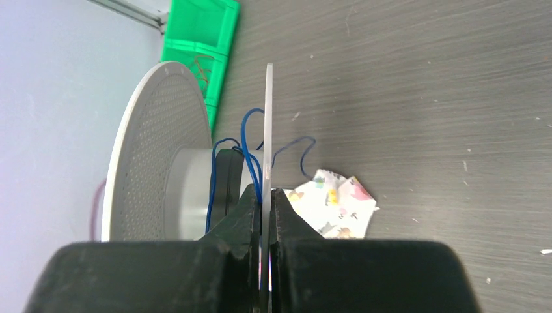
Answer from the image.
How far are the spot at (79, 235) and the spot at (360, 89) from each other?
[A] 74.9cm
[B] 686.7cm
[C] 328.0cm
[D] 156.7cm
A
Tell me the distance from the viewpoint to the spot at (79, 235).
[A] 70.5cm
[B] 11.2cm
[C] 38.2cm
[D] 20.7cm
A
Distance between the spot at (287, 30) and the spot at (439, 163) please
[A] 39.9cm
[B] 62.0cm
A
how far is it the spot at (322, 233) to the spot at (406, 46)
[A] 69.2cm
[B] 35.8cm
B
